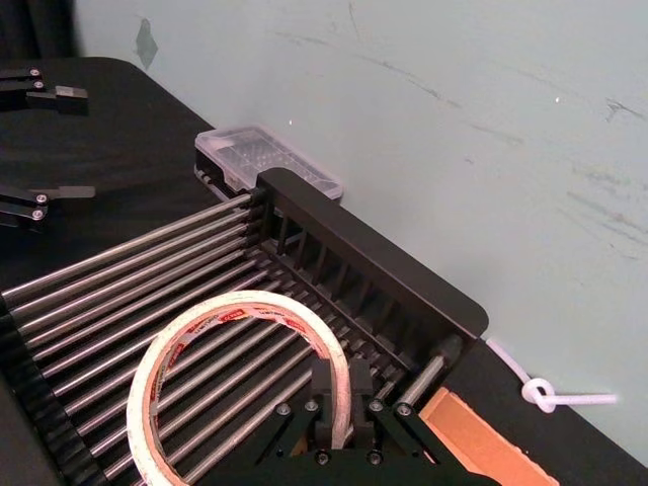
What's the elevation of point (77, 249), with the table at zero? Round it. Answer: 0 cm.
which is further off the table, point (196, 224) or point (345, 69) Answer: Point (345, 69).
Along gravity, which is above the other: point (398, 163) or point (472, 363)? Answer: Point (398, 163).
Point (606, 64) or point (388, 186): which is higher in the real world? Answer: Point (606, 64).
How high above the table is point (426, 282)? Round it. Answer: 9 cm.
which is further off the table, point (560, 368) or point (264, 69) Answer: Point (264, 69).
